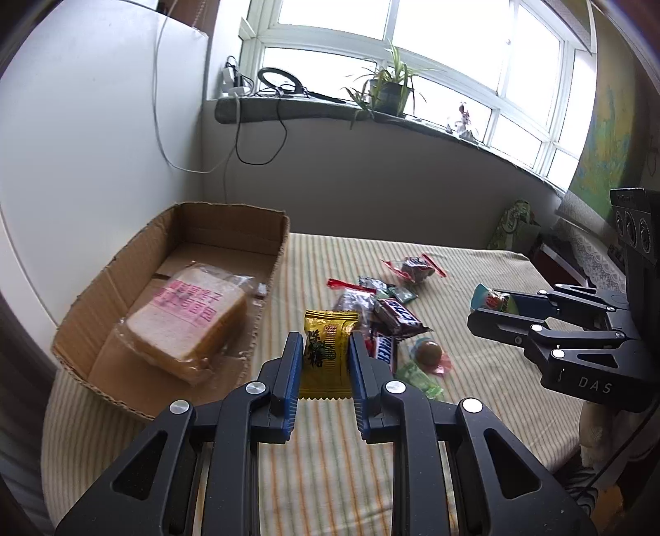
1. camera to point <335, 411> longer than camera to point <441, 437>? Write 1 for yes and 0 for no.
1
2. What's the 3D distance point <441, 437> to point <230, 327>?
19.4 centimetres
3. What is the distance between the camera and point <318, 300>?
28.5 centimetres
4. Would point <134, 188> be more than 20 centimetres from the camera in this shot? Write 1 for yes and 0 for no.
1
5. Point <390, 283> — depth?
32.9 centimetres
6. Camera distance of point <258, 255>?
32.4 centimetres
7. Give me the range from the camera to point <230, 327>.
21.4 centimetres
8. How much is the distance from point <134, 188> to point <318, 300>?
35.1 centimetres
